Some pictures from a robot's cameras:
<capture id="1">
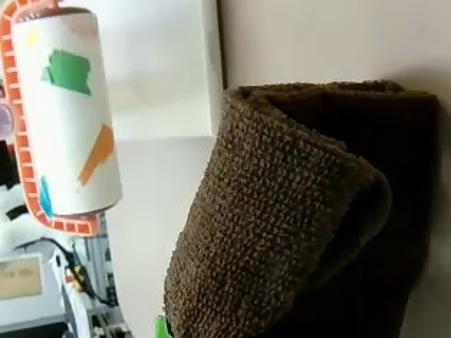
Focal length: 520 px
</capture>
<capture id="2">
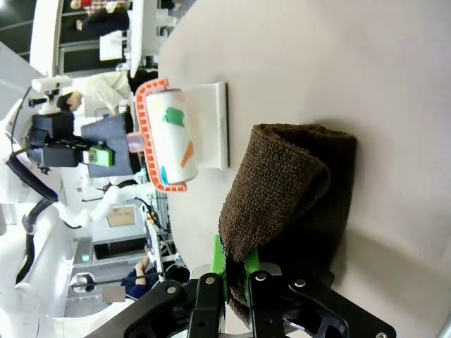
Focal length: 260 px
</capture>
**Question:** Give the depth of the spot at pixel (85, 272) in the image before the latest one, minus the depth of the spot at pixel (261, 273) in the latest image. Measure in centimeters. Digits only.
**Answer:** 203.2

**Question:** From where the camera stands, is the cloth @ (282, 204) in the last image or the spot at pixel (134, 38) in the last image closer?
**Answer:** cloth @ (282, 204) in the last image

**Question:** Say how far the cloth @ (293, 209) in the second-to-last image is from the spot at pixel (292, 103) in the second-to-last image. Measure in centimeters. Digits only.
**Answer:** 3.1

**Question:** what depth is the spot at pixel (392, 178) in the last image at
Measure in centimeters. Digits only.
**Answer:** 12.1

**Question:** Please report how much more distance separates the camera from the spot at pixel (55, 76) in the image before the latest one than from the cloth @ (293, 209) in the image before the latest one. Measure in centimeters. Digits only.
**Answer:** 13.8

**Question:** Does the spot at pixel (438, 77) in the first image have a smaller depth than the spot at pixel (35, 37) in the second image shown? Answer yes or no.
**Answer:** yes

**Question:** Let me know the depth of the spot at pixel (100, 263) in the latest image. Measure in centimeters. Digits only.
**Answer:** 486.8

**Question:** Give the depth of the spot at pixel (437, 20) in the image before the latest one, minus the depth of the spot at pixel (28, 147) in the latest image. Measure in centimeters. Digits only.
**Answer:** -17.2

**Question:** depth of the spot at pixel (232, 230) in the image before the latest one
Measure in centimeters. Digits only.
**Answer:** 11.5

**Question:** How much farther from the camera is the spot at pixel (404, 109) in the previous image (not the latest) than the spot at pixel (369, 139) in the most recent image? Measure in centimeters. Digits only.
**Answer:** 2.5

